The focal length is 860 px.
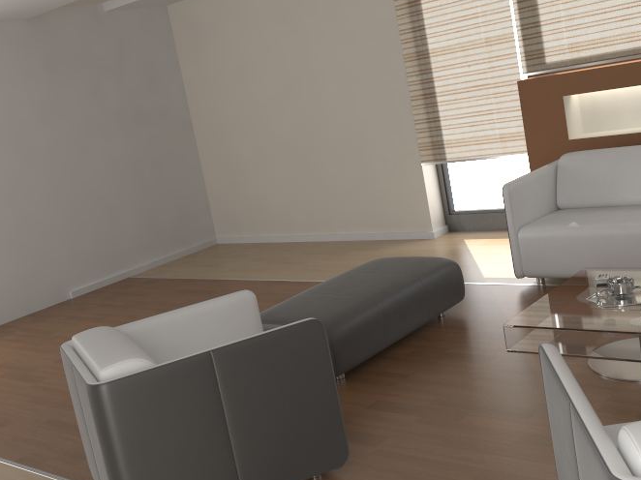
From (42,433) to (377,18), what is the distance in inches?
172

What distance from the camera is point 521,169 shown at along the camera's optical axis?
6974 mm

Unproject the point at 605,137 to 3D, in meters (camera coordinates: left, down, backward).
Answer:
(-1.98, -0.71, -6.13)

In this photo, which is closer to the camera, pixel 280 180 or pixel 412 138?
pixel 412 138

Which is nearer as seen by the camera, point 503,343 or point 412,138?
point 503,343

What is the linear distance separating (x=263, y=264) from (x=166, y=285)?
0.88 meters

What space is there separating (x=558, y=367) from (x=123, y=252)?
20.8ft

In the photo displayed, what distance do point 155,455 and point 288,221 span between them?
544 centimetres

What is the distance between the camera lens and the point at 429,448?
11.5 ft

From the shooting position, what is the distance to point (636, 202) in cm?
546

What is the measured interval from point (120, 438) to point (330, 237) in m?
5.21

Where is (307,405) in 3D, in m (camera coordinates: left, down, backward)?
(0.05, 0.63, -3.27)

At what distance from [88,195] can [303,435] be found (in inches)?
204

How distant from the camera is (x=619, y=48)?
236 inches

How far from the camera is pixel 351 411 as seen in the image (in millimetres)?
4013

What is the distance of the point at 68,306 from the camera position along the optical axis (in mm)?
7412

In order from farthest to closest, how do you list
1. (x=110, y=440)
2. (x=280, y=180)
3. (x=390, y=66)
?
(x=280, y=180) > (x=390, y=66) > (x=110, y=440)

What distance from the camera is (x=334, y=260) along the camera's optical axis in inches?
284

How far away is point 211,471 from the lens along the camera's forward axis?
313cm

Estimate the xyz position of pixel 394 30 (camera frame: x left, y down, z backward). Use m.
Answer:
(-0.60, -1.71, -7.06)

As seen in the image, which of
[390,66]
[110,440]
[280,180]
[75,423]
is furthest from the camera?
[280,180]

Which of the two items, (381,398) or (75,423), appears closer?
(381,398)

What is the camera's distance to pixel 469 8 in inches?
259
